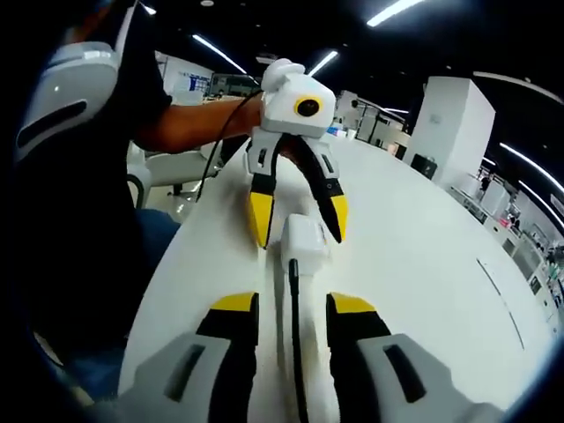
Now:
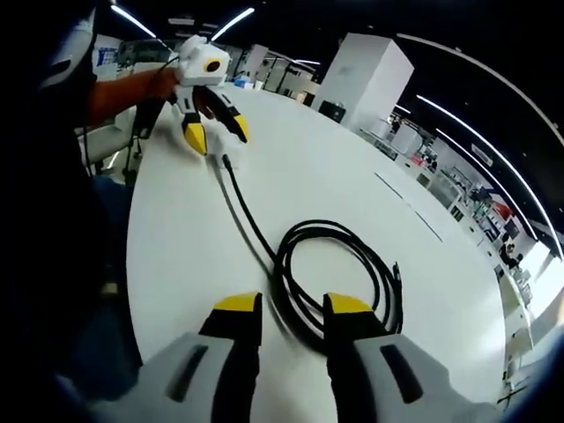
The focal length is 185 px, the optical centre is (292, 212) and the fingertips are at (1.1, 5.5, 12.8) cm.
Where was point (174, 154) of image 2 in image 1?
[229, 227]
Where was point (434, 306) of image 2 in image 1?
out of view
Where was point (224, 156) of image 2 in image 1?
[292, 260]
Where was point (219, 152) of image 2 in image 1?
[286, 252]
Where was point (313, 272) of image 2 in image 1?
out of view
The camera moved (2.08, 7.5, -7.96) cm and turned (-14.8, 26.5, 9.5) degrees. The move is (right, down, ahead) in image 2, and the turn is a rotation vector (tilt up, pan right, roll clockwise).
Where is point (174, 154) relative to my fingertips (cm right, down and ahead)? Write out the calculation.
Match in image 1: (229, 227)
Lens distortion: too large to triangulate
Depth ≈ 22.3 cm
Right of the camera ≈ -17.5 cm
Down from the camera ≈ -8.5 cm
Offset = (right, down, depth) - fingertips = (-17.5, -8.5, 22.3) - (1.1, 5.5, 12.8) = (-18.6, -14.0, 9.5) cm
Is that point where the fingertips would close? no
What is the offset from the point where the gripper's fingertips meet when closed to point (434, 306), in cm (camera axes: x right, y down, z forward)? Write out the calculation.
Match in image 1: out of view, so can't triangulate
Depth ≈ 18.2 cm
Right of the camera ≈ 20.6 cm
Down from the camera ≈ 13.7 cm
Offset = (right, down, depth) - fingertips = (20.6, 13.7, 18.2) - (1.1, 5.5, 12.8) = (19.5, 8.2, 5.4) cm
Is that point where the fingertips would close? no
